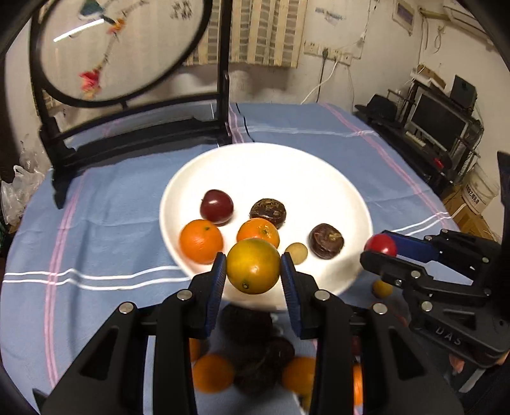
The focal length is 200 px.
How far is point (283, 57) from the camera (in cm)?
70.0
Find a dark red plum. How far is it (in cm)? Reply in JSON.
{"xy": [217, 206], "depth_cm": 20.5}
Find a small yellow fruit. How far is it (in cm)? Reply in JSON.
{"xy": [296, 253], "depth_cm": 18.9}
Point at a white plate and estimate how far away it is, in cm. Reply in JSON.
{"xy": [319, 179], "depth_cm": 28.6}
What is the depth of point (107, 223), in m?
0.217
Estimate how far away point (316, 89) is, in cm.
93.8
